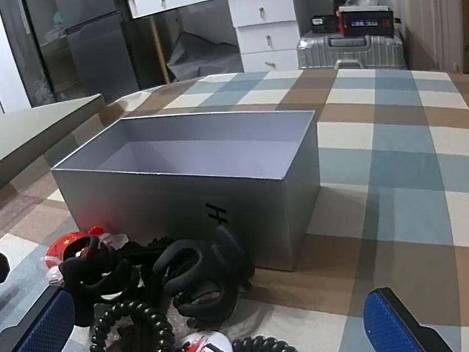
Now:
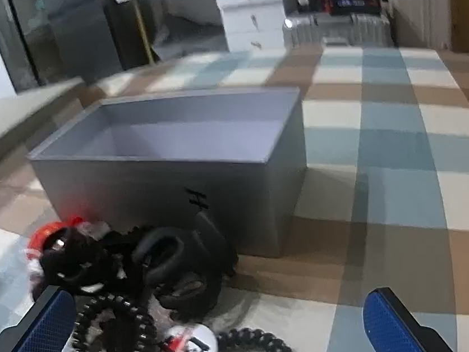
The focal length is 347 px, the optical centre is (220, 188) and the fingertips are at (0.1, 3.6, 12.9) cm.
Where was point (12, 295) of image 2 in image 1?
[29, 300]
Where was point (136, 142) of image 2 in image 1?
[155, 158]
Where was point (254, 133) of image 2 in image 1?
[270, 151]
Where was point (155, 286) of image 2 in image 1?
[173, 295]
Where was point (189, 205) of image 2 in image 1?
[209, 219]
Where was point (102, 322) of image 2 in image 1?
[120, 328]
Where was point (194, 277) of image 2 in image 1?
[211, 288]
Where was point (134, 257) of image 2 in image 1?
[155, 267]
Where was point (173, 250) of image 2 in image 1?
[192, 262]
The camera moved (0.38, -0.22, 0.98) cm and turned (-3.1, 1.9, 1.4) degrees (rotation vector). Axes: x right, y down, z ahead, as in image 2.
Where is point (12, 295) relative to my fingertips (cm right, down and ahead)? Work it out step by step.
Same point in image 1: (29, 300)
Lens distortion: too large to triangulate
Depth by eye ≈ 20.7 cm
Right of the camera ≈ -14.9 cm
Down from the camera ≈ 7.6 cm
Offset = (right, down, depth) − fingertips = (-14.9, 7.6, 20.7) − (0.1, 3.6, 12.9) = (-15.0, 4.0, 7.8) cm
Between the fingers? no
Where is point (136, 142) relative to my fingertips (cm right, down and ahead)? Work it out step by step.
Same point in image 1: (155, 158)
Lens distortion: small
Without the rotation = (155, 158) rotated by (3.1, -1.9, -1.4) degrees = (142, 140)
Parallax in x = 142 − 136 = 6 px, too small to triangulate
Depth by eye ≈ 31.1 cm
Right of the camera ≈ -7.8 cm
Down from the camera ≈ -4.2 cm
Offset = (right, down, depth) − fingertips = (-7.8, -4.2, 31.1) − (0.1, 3.6, 12.9) = (-7.9, -7.8, 18.2) cm
Between the fingers? no
